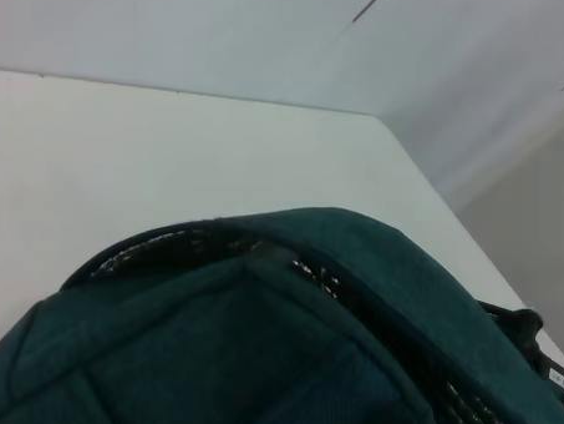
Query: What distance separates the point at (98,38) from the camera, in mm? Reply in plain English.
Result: The distance between the lens and the point at (98,38) is 476 mm.
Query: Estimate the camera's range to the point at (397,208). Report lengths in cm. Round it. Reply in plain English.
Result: The distance between the lens and the point at (397,208) is 76 cm.
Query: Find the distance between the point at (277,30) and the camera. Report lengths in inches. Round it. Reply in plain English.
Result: Relative to the camera, the point at (277,30) sits at a depth of 23 in.
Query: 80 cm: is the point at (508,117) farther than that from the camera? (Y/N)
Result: Y
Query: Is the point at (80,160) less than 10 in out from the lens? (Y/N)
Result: N
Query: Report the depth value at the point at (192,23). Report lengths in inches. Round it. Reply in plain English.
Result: The camera is separated from the point at (192,23) by 20 in.
